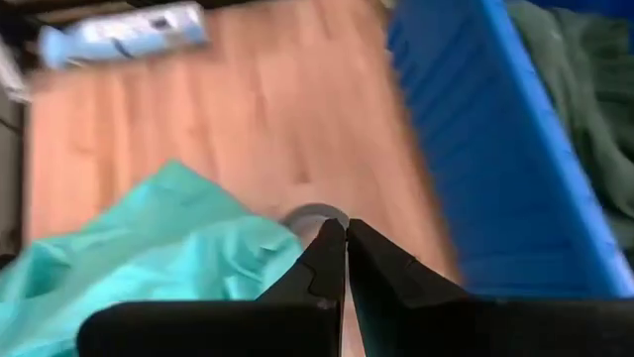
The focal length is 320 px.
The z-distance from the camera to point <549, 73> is 0.336 m.
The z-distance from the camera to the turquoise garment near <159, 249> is 0.372 m.
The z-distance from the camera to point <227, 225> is 0.373 m.
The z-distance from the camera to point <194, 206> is 0.429 m.
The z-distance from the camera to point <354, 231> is 0.091 m.
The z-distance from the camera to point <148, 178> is 0.456 m.
